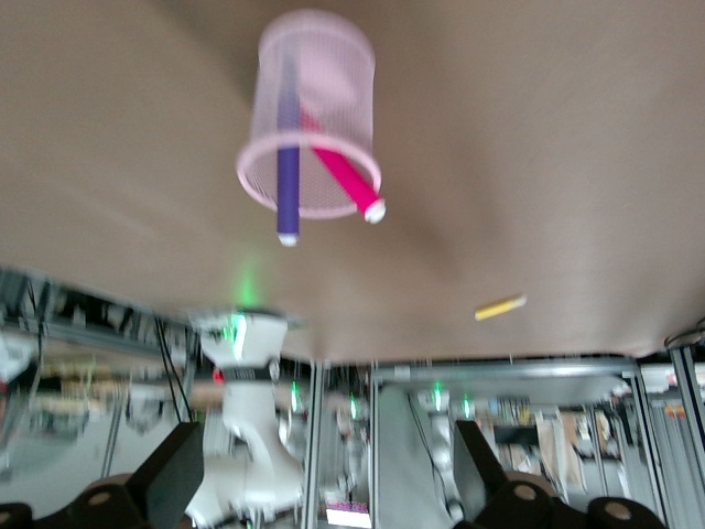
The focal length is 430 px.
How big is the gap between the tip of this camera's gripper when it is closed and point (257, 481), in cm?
77.6

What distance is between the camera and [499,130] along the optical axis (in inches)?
14.33

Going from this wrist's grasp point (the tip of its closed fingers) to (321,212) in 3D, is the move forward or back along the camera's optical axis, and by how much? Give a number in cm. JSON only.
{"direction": "forward", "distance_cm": 14.7}

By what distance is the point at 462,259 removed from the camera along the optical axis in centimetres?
63.8

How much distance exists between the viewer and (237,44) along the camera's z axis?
11.33 inches

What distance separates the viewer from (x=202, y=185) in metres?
0.46

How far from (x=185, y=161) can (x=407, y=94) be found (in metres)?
0.23

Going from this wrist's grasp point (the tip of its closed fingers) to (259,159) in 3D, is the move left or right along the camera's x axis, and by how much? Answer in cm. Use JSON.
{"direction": "left", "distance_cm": 5.1}

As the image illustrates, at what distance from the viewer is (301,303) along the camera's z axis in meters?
0.87

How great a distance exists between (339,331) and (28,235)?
0.70 metres

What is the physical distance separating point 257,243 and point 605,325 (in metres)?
0.86

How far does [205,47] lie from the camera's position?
0.953 feet

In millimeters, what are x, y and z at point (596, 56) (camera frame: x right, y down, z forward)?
(165, -146, 290)

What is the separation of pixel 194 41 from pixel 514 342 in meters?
1.14

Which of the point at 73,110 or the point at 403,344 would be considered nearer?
the point at 73,110

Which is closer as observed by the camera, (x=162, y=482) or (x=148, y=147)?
(x=162, y=482)

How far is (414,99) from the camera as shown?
33.3 cm

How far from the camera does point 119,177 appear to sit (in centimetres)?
44.4

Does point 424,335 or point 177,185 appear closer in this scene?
point 177,185

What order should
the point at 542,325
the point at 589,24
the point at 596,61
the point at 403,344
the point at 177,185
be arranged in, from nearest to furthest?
1. the point at 589,24
2. the point at 596,61
3. the point at 177,185
4. the point at 542,325
5. the point at 403,344

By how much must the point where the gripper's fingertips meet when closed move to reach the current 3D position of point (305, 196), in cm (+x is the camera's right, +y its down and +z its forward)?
(-2.6, -11.5, 14.5)

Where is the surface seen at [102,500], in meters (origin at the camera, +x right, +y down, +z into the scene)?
(-0.061, 0.056, 0.102)

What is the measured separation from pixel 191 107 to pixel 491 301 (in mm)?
667

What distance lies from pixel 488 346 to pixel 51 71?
1207mm

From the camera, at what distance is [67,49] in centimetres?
29.3

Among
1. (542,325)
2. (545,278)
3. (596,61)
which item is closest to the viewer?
(596,61)

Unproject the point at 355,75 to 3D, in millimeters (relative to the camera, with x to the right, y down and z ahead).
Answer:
(0, -129, 282)
